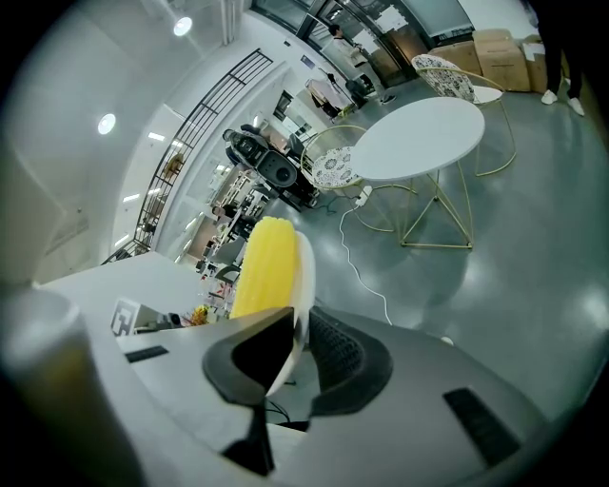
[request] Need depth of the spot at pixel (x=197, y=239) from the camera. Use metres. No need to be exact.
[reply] The camera is 4.41 m from the spot at pixel (x=197, y=239).
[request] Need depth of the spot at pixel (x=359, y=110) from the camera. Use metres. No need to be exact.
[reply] Roughly 2.79 m from the viewpoint.
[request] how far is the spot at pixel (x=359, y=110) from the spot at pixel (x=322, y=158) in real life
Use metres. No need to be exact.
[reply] It comes to 3.48 m.
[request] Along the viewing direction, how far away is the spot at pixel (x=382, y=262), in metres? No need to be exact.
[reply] The spot at pixel (x=382, y=262) sits about 0.90 m away.
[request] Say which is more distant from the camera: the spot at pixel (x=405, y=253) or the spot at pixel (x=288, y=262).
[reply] Farther: the spot at pixel (x=405, y=253)
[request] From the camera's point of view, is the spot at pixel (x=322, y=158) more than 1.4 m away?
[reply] no
